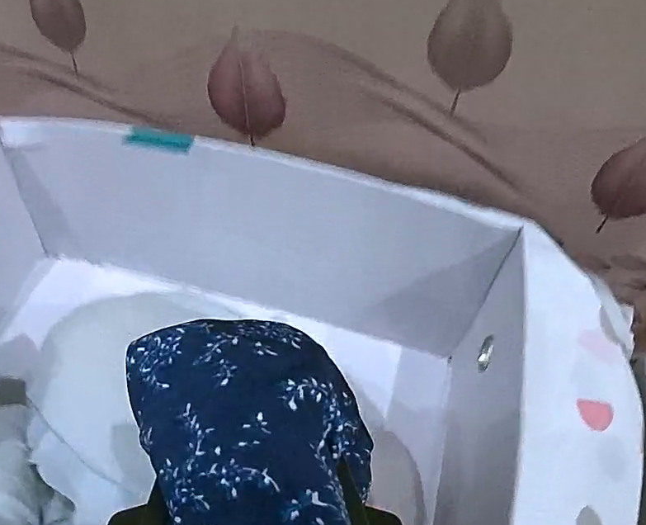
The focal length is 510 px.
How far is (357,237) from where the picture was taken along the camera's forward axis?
257 millimetres

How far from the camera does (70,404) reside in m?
0.16

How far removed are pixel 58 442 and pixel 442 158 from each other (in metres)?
0.33

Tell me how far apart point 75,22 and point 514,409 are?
1.254 ft

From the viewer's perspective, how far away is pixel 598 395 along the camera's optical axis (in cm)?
30.2

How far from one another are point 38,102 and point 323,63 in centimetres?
25.7

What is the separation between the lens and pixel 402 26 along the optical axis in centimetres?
30.2

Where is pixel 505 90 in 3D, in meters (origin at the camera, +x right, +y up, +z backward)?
(0.125, 0.119, -0.319)

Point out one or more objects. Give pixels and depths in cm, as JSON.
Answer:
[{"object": "navy floral underwear", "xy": [249, 438], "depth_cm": 9.1}, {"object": "open white shoebox", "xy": [488, 438], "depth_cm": 19.0}]

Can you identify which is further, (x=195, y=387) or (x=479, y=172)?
(x=479, y=172)

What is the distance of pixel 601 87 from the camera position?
28.7 cm

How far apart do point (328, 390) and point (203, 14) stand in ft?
0.97

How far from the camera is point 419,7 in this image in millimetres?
288

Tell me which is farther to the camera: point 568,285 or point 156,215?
point 568,285

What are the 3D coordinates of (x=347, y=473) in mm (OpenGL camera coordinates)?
(6, -46, -105)

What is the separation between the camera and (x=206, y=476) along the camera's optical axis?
8.5 centimetres

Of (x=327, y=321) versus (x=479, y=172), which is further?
(x=479, y=172)

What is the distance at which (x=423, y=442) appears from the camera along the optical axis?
267mm
